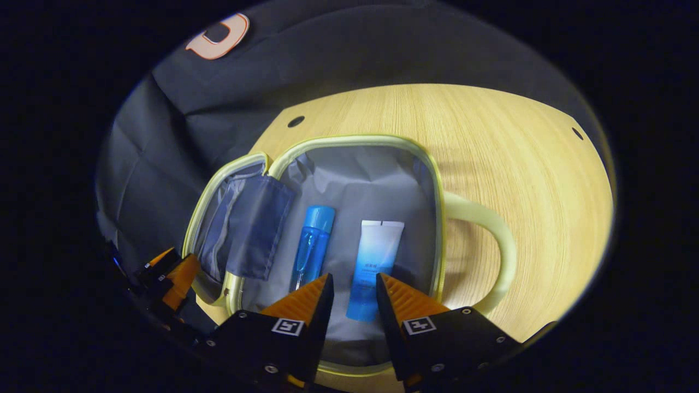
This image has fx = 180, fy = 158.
**Question:** Who's closer to the camera, point (257, 148) or point (308, 240)? Tell me briefly.
**Answer:** Going with point (308, 240).

**Question:** Find the distance between point (383, 84) and the camera. (in cm) Roughly is fine. Tell me briefly.
**Answer:** Approximately 35 centimetres.

**Question:** What depth would a depth sensor at the camera report for point (372, 98), in cm? Roughly is fine. Tell me briefly.
**Answer:** 34 centimetres from the camera.

**Question:** How much distance separates the camera from point (237, 182), in cm? Roughly is fine. Tell me briefly.
**Answer:** 30 centimetres, roughly.

**Question:** Need depth of point (399, 81) from the camera. (in cm) Roughly is fine. Answer in a sentence.
**Answer:** Point (399, 81) sits about 32 centimetres away.

**Question:** So how far away from us is point (221, 103) in this picture, in cm? Roughly is fine. Answer in a sentence.
**Answer:** The depth is 39 centimetres.

**Question:** Taking depth into account, what's the distance between point (372, 98) and point (257, 148), in cm? Roughly is fine. Answer in a sentence.
**Answer:** It's about 34 centimetres.

**Question:** From point (221, 103), how far is point (308, 240), in cm? Roughly is fine. Tell me briefly.
**Answer:** Roughly 63 centimetres.

